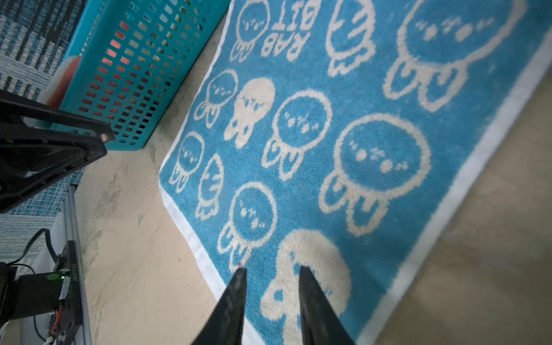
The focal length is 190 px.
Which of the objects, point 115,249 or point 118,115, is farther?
point 115,249

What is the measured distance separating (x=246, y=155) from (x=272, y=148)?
0.028 meters

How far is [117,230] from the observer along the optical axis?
1.024ft

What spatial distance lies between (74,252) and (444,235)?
0.585 m

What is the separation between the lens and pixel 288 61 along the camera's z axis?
0.562 feet

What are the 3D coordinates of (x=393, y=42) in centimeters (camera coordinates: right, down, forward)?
(7.6, -7.5, 12.2)

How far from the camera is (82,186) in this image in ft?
1.585

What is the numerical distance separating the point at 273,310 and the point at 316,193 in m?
0.081

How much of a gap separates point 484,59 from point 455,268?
96mm

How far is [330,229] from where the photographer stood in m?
0.123

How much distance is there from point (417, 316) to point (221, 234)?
0.141 metres

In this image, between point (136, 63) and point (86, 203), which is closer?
point (136, 63)

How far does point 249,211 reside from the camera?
160mm

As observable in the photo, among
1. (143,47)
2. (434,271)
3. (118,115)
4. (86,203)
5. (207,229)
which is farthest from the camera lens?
(86,203)

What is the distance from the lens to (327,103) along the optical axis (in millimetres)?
139

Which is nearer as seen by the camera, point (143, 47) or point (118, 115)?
point (143, 47)

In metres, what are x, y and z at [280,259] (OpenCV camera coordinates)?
(0.005, 0.059, 0.138)

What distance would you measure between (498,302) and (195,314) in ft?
0.666

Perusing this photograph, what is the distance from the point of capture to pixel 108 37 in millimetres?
205

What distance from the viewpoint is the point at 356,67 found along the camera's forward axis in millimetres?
133

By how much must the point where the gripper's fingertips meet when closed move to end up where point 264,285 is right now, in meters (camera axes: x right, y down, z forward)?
(-0.005, 0.028, 0.046)

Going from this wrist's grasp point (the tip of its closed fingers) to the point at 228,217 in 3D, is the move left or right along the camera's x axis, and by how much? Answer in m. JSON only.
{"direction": "left", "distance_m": 0.038}

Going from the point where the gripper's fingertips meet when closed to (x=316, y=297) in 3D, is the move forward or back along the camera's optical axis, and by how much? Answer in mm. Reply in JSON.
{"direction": "back", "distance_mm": 21}

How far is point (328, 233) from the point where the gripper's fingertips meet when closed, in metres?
0.048

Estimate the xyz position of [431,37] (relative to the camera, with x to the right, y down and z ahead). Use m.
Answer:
(0.090, -0.071, 0.111)

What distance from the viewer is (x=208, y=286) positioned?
17.4 cm

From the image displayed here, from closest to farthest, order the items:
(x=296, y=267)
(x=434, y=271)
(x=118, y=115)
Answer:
(x=434, y=271)
(x=296, y=267)
(x=118, y=115)
